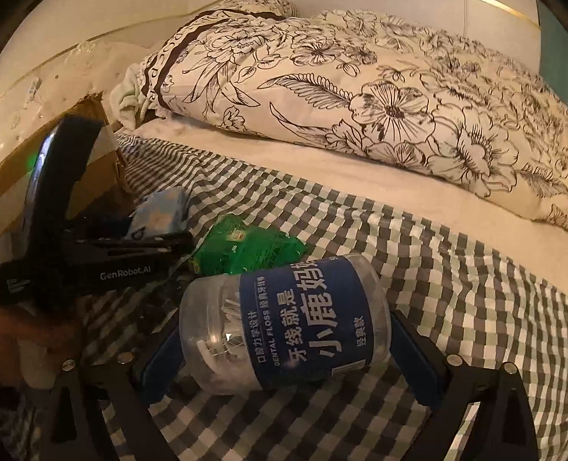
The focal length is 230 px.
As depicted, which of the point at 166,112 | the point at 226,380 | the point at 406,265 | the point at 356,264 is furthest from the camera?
the point at 166,112

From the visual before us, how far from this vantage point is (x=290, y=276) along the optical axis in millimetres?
99

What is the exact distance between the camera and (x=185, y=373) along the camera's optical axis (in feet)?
0.375

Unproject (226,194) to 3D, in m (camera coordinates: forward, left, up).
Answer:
(0.246, 0.063, 0.039)

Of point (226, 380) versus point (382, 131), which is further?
point (382, 131)

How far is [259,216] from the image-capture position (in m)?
0.214

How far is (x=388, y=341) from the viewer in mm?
84

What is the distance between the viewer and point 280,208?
219mm

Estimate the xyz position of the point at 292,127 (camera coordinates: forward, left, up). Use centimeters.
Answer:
(29.6, -1.1, 14.0)

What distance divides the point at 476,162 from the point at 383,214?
0.159 meters

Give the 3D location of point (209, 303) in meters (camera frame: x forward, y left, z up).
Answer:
(0.092, 0.032, -0.031)

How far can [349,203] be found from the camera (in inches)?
8.45

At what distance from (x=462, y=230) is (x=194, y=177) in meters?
0.301

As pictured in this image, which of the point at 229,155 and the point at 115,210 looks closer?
the point at 115,210

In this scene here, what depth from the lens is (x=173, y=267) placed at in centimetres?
16.7

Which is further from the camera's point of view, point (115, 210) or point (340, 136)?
point (340, 136)

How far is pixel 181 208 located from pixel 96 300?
12.2 cm

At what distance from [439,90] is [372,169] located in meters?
0.148

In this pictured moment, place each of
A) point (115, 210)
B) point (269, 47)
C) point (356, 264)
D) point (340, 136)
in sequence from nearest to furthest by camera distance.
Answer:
1. point (356, 264)
2. point (115, 210)
3. point (340, 136)
4. point (269, 47)

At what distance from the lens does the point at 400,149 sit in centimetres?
23.9

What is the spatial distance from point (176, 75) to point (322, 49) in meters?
0.289

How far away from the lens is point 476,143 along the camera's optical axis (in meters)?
0.187

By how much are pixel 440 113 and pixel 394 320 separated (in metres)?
0.247
